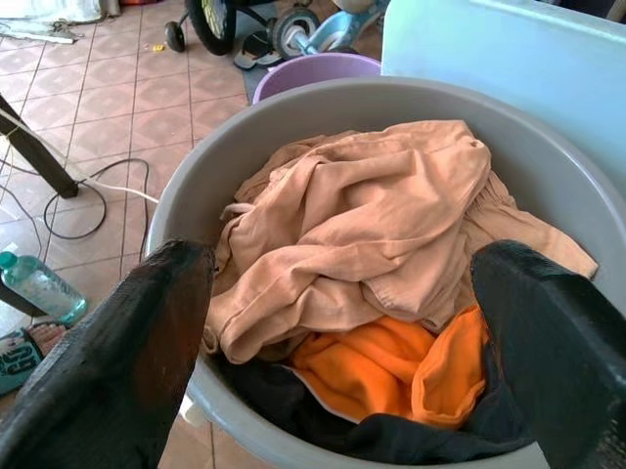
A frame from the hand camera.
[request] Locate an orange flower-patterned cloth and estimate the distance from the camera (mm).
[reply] Not in this picture
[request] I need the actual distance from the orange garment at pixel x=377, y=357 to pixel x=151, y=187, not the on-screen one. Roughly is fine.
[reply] 962 millimetres
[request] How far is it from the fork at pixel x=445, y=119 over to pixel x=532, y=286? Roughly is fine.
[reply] No fork in view
